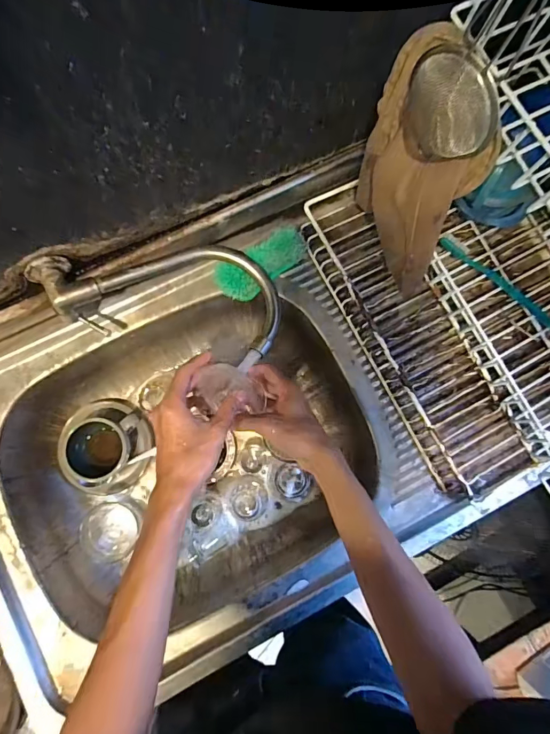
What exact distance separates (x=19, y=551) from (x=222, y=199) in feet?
1.66

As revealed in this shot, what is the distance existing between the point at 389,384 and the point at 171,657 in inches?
16.93

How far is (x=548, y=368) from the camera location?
55.9cm

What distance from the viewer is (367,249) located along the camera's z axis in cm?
58.4

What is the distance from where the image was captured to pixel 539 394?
0.56 metres

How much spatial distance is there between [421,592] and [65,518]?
512 millimetres

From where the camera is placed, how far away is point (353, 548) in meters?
0.40

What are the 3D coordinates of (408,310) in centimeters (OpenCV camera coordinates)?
(18.4, -7.9, 57.3)

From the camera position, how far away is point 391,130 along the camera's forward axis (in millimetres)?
414

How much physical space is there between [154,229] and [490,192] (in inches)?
16.28

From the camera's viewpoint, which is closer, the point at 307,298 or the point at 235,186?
the point at 235,186

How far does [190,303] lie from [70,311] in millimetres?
153

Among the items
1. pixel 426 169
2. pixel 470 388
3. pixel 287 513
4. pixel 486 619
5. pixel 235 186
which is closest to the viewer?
pixel 426 169

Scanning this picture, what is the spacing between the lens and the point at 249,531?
0.65m

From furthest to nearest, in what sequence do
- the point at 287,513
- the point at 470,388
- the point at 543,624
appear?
the point at 543,624 → the point at 287,513 → the point at 470,388

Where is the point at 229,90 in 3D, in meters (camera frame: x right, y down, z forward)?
(-0.039, -0.237, 0.355)

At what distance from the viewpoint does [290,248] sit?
0.55 meters

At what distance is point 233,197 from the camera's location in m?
0.51

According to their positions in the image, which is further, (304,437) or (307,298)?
(307,298)

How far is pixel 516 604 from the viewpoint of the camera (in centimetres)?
124.8

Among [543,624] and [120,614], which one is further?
[543,624]

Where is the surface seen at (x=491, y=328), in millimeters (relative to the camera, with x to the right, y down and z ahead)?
(296, -53, 568)

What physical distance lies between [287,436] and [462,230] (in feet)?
1.29
